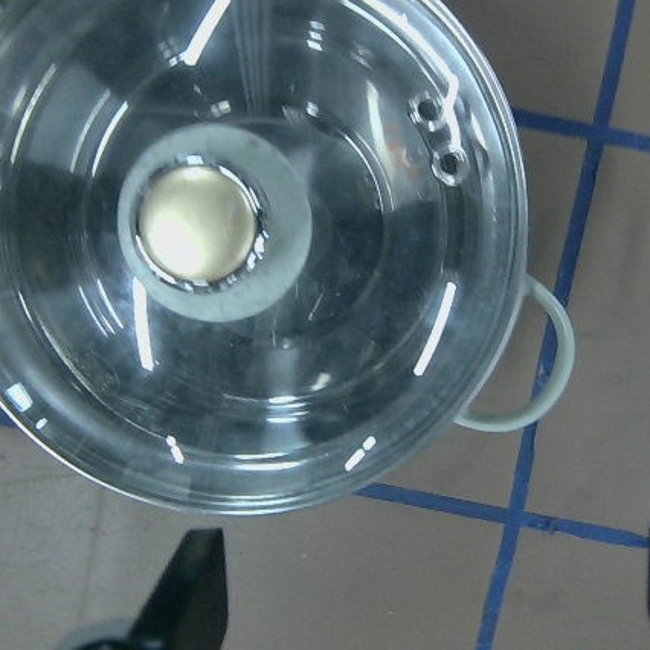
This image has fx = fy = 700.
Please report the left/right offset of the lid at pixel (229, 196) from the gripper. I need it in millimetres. Just about 61 millimetres left.
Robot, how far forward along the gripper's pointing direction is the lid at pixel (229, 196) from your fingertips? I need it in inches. The lid at pixel (229, 196) is 3.0 inches ahead.
